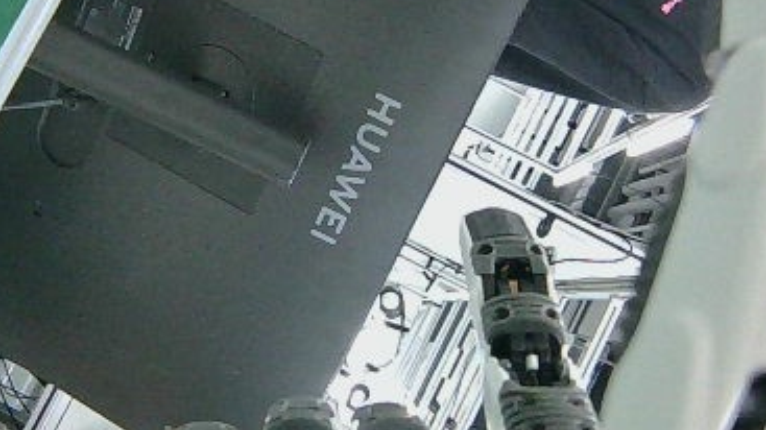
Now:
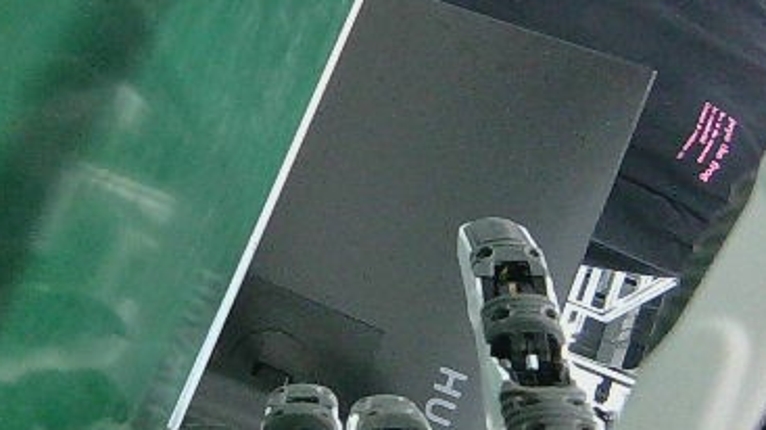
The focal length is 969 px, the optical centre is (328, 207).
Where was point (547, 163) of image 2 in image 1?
out of view
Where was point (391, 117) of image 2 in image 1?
out of view
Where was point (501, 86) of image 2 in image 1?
out of view
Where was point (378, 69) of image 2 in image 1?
out of view
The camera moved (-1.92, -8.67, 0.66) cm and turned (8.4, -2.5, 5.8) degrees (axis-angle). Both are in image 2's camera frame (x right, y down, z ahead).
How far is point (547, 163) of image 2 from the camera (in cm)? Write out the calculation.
Match in image 1: out of view, so can't triangulate
Depth by eye: about 59.6 cm
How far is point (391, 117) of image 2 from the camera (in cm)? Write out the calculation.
Match in image 1: out of view, so can't triangulate
Depth by eye: about 62.0 cm
